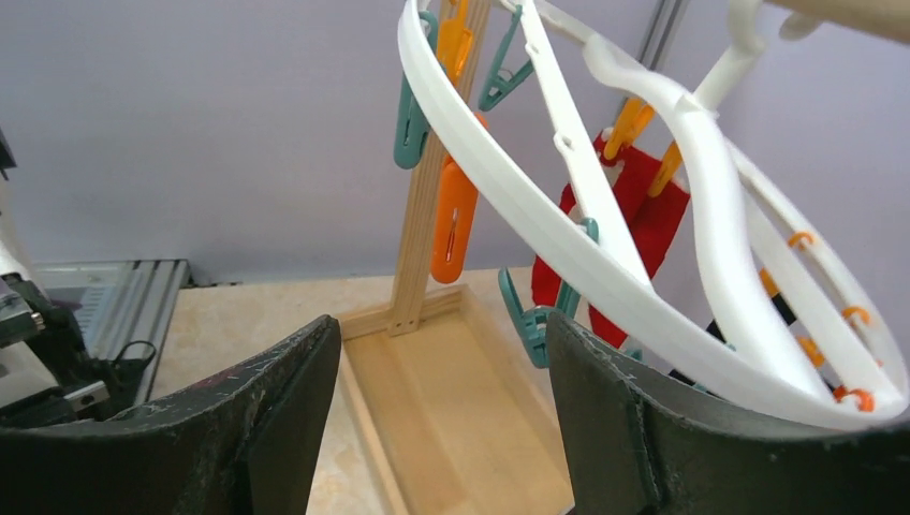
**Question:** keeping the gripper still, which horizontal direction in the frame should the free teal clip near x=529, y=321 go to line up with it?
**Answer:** left

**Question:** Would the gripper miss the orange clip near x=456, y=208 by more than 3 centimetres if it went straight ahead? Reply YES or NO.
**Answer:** NO

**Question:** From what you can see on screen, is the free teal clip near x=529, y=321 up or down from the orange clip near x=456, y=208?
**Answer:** down

